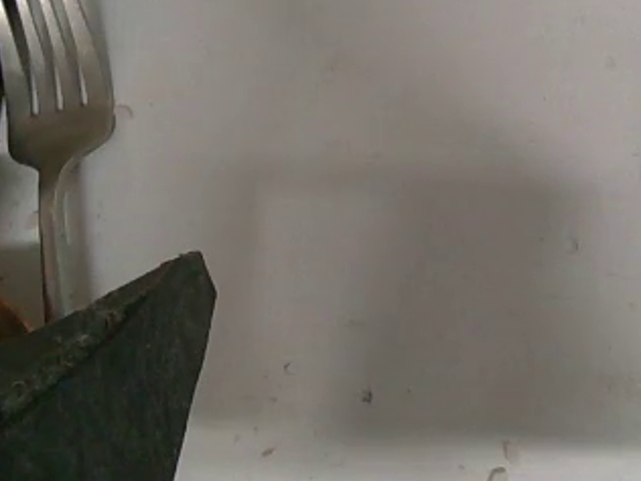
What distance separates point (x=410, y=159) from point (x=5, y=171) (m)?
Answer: 0.101m
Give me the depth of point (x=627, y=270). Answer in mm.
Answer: 174mm
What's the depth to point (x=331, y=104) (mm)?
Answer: 194mm
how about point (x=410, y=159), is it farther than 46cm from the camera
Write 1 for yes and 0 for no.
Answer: 0
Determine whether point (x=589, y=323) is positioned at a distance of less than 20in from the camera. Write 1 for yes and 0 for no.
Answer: 1
